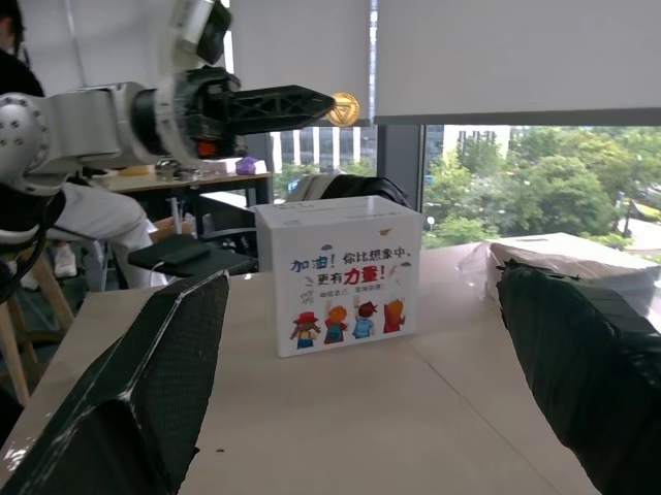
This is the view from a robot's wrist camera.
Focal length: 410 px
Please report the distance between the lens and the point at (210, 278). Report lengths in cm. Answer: 9.1 centimetres.
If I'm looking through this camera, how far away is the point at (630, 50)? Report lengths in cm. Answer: 58.7 centimetres.
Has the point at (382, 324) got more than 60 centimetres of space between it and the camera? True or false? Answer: False.
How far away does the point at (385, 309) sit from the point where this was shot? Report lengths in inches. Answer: 17.8 inches.
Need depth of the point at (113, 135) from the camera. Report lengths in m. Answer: 0.287 metres.
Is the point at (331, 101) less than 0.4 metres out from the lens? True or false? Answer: True.
